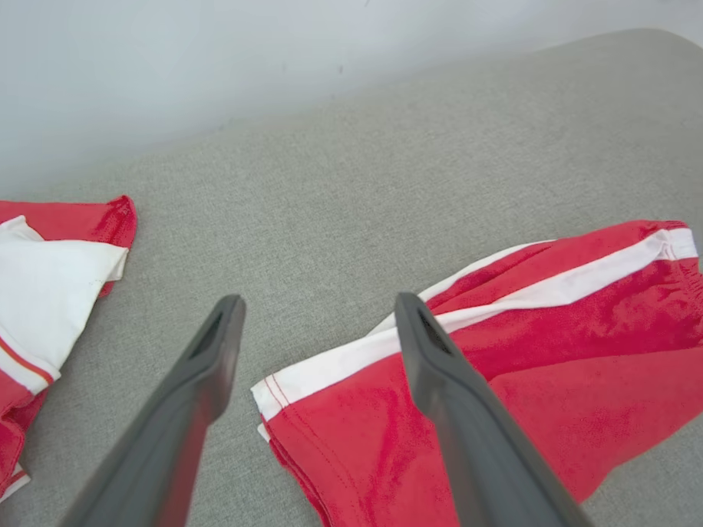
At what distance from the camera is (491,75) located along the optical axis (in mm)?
450

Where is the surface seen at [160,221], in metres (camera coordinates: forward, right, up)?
(0.283, -0.150, 0.033)

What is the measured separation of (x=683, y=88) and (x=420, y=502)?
23.95 inches

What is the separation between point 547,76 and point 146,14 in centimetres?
46.2

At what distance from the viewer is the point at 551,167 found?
0.373 m

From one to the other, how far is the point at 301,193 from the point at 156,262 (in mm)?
126

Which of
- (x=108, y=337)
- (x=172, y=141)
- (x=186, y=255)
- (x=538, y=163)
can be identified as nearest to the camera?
(x=108, y=337)

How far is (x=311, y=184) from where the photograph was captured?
32.1cm

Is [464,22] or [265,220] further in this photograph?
[464,22]

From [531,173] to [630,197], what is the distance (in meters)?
0.095

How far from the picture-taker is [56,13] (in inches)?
12.59

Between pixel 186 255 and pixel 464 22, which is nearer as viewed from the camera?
pixel 186 255

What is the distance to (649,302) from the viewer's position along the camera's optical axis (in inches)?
10.69

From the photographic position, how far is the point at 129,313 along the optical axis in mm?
243

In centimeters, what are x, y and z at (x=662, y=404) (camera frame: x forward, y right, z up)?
(24.1, 18.4, -8.4)

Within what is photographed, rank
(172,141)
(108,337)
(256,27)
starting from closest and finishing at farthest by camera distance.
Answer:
1. (108,337)
2. (256,27)
3. (172,141)

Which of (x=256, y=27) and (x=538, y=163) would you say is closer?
(x=538, y=163)

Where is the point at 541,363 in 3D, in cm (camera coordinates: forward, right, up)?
(25.3, 11.8, -6.2)

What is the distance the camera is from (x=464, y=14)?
577 millimetres

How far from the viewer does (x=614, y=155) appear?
0.399 m

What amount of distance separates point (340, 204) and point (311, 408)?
0.538ft

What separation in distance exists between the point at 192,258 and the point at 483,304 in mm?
206

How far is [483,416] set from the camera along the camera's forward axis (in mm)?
70
